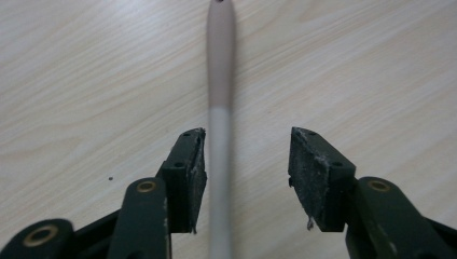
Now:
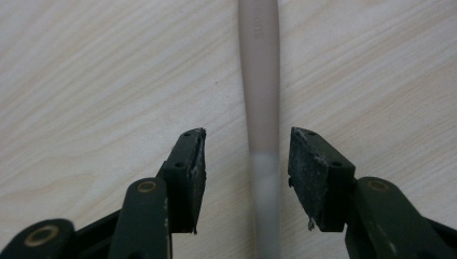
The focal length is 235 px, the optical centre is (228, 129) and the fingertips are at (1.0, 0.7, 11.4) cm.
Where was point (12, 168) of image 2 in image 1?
[9, 135]
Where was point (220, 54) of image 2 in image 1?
[193, 52]
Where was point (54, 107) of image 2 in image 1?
[57, 88]
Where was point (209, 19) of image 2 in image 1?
[187, 30]
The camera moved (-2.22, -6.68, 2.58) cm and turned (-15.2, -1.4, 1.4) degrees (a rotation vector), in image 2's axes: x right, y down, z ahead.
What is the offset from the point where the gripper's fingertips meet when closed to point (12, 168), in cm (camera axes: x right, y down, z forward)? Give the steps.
In image 1: (9, 135)
Lens distortion: small
With the camera's turn undone = (9, 135) rotated by (15.2, 1.4, -1.4) degrees = (14, 78)
Disparity in y = 78 - 168 = -90 px
Pixels from centre = 78 - 129 = -51 px
Depth = (focal length * move down - pixels from centre * move ahead) / disparity = (235 * (-6.68) - (-51) * 2.58) / (-90) = (-1569.8 - (-131.58)) / (-90) = -1438.22 / (-90) = 16.0 cm
Right of the camera ≈ -14.9 cm
Down from the camera ≈ 2.7 cm
Offset = (right, down, depth) - fingertips = (-14.9, 2.7, 16.0) - (1.0, 0.7, 11.4) = (-15.9, 2.0, 4.6) cm
Between the fingers? no
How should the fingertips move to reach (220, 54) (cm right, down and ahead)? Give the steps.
In image 1: (193, 52)
Lens distortion: small
With the camera's turn undone = (193, 52) rotated by (15.2, 1.4, -1.4) degrees = (192, -24)
Disparity in y = -24 - 54 = -78 px
Pixels from centre = -24 - 129 = -153 px
Depth = (focal length * move down - pixels from centre * move ahead) / disparity = (235 * (-6.68) - (-153) * 2.58) / (-78) = (-1569.8 - (-394.74)) / (-78) = -1175.06 / (-78) = 15.1 cm
Right of the camera = (x - centre x) * depth / focal length = (220 - 228) * 15.1 / 235 = -0.5 cm
Down from the camera = (y - centre y) * depth / focal length = (54 - 129) * 15.1 / 235 = -4.8 cm
Offset = (right, down, depth) - fingertips = (-0.5, -4.8, 15.1) - (1.0, 0.7, 11.4) = (-1.5, -5.5, 3.7) cm
Between the fingers? no
